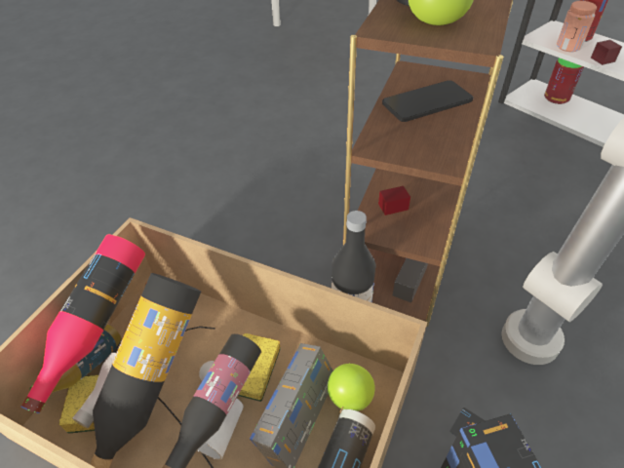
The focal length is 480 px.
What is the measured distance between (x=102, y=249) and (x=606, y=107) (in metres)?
1.483

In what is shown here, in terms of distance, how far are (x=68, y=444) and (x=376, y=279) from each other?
25.39 inches

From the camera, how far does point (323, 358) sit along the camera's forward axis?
83.0 cm

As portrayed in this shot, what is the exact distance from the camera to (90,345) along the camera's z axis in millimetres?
790

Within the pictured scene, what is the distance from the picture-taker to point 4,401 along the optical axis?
783 millimetres

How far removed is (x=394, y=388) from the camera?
34.12 inches

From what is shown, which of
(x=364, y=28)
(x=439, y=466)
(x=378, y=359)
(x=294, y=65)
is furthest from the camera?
(x=294, y=65)

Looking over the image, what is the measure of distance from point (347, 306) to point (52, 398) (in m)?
0.563

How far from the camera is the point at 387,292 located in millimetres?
1000

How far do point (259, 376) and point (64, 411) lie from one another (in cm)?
33.1

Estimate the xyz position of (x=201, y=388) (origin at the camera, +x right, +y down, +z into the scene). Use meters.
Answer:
(-0.170, 0.238, 0.737)

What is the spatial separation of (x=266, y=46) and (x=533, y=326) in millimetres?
1416

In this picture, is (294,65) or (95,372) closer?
(95,372)

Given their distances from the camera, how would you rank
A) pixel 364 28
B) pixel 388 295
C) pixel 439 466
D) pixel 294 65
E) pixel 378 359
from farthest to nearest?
pixel 294 65 > pixel 388 295 > pixel 378 359 > pixel 439 466 > pixel 364 28

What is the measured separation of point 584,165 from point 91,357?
1.272 metres

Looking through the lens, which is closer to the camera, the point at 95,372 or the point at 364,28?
the point at 364,28

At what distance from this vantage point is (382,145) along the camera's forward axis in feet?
2.434

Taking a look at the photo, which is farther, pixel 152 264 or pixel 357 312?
pixel 152 264

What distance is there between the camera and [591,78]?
5.235 ft

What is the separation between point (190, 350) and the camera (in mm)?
930

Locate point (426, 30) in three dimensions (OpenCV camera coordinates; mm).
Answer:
(144, -255, 600)

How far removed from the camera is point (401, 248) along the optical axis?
2.755 ft

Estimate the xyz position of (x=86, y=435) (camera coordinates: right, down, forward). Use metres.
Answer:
(-0.387, 0.346, 0.822)
